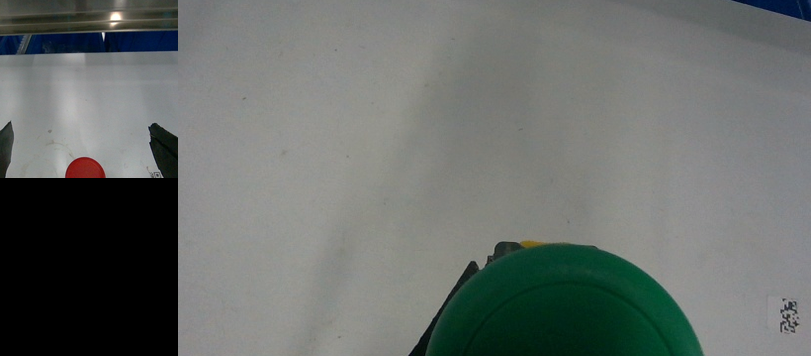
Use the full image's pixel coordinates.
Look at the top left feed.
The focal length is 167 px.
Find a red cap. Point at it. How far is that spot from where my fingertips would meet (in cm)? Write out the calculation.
Where the fingertips would meet: pixel (80, 133), depth ≈ 10.0 cm
Red cap: pixel (85, 174), depth ≈ 15.3 cm
Forward = object depth − fingertip depth = 15.3 − 10.0 = 5.3 cm
Right of the fingertips ≈ 1.0 cm
Down from the fingertips ≈ 5.0 cm
Total distance = √(forward² + right² + down²) = √(5.3² + 1.0² + 5.0²) = 7.4 cm
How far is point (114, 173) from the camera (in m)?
0.217
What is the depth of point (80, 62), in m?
0.331
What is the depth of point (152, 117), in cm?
25.7
